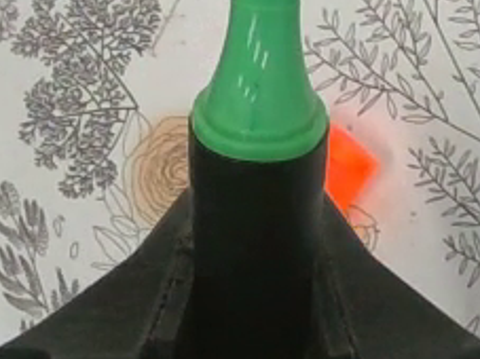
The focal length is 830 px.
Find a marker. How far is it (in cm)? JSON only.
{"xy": [259, 117], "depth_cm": 9.3}
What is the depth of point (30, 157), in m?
0.29
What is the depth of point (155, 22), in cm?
28.0
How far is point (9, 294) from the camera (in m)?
0.28
